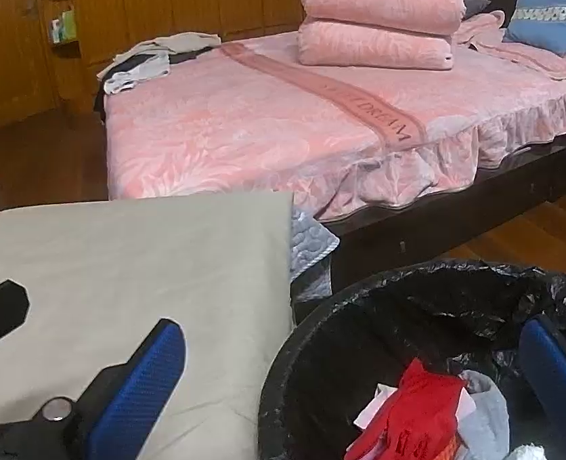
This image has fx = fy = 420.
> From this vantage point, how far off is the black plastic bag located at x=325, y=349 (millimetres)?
388 mm
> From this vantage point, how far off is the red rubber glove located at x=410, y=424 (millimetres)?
338 mm
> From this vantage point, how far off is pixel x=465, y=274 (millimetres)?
411 mm
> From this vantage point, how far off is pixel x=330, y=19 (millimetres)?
1401 mm
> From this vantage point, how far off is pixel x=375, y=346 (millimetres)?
424 mm
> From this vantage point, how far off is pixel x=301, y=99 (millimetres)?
1158 mm
